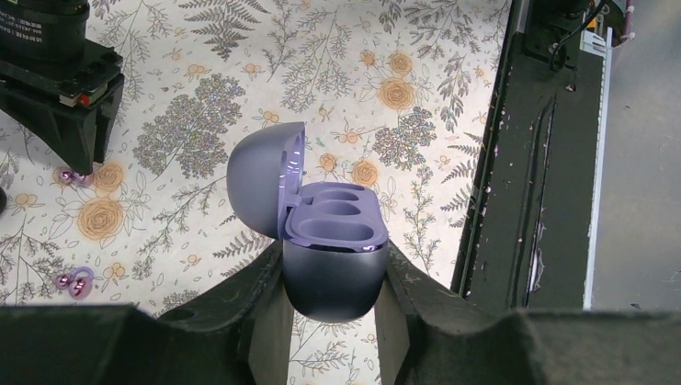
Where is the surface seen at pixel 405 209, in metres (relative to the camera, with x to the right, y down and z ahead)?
(0.067, 0.018, 0.406)

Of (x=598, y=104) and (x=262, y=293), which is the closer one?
(x=262, y=293)

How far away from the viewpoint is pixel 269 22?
1.486 ft

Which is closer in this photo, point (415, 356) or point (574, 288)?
point (415, 356)

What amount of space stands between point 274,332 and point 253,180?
43mm

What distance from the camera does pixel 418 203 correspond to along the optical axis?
410mm

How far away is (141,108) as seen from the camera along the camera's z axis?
1.311 ft

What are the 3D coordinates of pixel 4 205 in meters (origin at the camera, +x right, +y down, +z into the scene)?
(-0.298, 0.011, 0.346)

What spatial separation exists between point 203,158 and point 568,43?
1.507 ft

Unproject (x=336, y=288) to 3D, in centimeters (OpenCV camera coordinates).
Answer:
(-0.1, 2.4, 9.7)

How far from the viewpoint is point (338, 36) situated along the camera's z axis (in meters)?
0.460

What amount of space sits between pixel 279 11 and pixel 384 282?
432 millimetres

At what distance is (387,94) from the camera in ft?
1.461

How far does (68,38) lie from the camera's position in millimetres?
279

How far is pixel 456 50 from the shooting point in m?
0.479

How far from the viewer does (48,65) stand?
0.915ft

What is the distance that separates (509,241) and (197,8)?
0.428 metres

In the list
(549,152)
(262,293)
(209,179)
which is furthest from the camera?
(549,152)

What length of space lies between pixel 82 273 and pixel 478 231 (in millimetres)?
378

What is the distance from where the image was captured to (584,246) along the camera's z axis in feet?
1.370

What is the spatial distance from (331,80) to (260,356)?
0.392 metres

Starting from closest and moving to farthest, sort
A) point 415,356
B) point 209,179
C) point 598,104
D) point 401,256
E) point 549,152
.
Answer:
point 415,356
point 401,256
point 209,179
point 549,152
point 598,104
